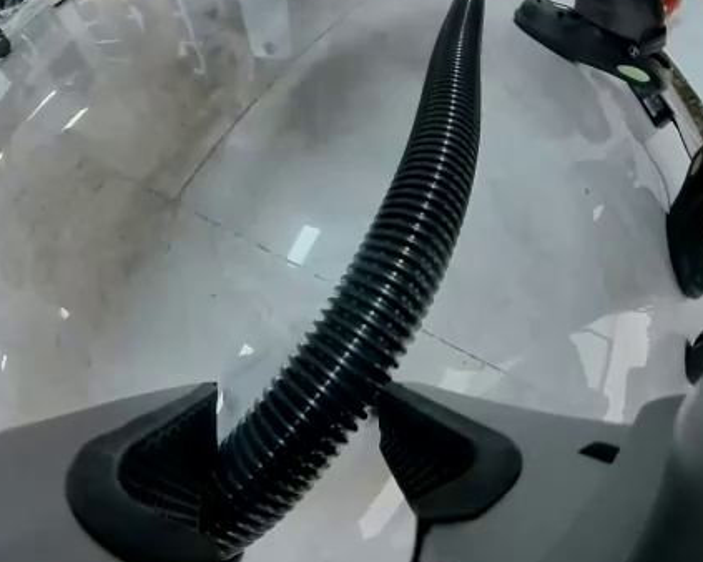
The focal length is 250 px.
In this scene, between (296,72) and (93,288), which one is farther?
(296,72)

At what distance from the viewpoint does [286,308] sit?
117mm

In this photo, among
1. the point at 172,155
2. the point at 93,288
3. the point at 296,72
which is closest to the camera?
the point at 93,288

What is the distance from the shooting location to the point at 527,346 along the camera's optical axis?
0.443 ft

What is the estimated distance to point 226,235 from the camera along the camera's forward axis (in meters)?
0.119

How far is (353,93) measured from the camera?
153 mm

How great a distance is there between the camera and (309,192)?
132 millimetres

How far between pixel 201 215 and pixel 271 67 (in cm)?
13.7

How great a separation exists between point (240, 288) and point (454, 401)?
0.105 metres

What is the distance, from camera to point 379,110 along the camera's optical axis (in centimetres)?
15.3

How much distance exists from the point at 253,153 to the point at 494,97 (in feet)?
0.682

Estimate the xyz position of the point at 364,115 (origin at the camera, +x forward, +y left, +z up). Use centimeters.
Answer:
(15.0, -1.2, 11.0)

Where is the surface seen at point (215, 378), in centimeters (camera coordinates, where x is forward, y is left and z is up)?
(10.5, 6.3, -4.8)

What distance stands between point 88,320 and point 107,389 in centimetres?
4.2

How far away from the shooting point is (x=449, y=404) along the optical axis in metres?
0.086

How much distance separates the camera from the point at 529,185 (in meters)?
0.161

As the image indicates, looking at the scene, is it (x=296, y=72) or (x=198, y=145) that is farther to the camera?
(x=296, y=72)

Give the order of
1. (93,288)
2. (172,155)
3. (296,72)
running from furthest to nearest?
(296,72) > (172,155) > (93,288)

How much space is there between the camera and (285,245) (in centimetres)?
12.3

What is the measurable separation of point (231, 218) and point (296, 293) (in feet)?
0.178

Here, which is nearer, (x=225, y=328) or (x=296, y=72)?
(x=225, y=328)

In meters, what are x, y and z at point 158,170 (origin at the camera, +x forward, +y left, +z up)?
(0.120, 0.119, 0.070)

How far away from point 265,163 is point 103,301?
12.5 centimetres
